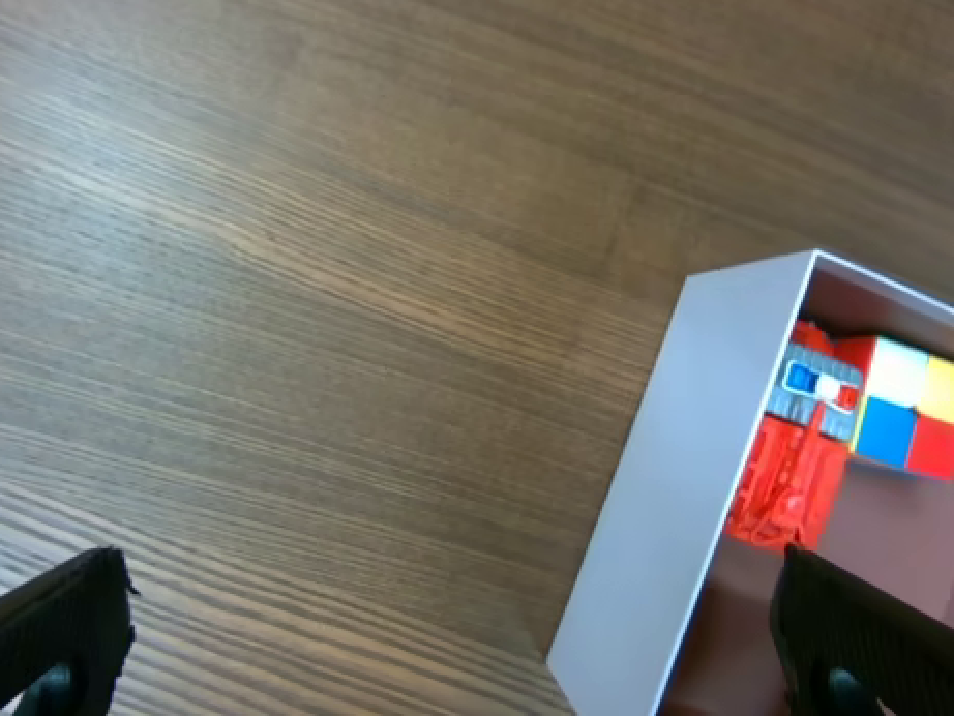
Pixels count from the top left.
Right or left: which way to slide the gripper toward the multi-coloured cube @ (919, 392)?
right

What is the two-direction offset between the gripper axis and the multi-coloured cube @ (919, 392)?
18.9cm to the right, 6.4cm down

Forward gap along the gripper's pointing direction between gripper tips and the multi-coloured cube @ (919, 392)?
16.4cm

